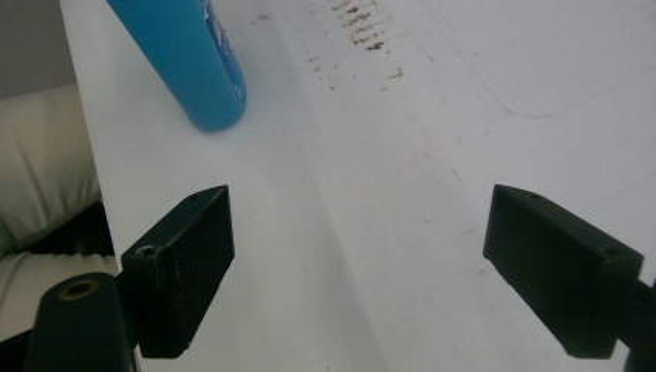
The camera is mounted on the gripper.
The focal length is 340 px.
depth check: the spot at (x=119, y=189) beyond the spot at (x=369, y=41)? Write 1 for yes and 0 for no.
0
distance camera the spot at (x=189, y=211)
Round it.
8 cm.
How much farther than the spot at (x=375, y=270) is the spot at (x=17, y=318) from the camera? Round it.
9 cm.
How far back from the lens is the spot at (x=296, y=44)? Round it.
28 cm.
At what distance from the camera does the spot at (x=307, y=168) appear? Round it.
24 cm.
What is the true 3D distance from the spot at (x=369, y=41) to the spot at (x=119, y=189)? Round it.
23 cm.
